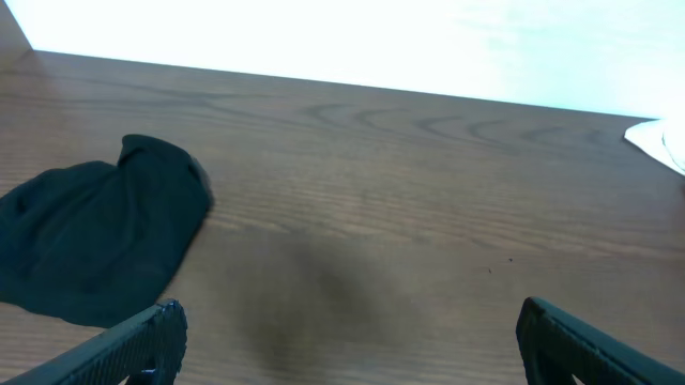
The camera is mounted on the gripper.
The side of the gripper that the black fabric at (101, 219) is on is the left.
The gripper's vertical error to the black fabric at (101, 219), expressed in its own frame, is 11.6 cm down.
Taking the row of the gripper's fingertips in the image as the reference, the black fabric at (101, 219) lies above it.
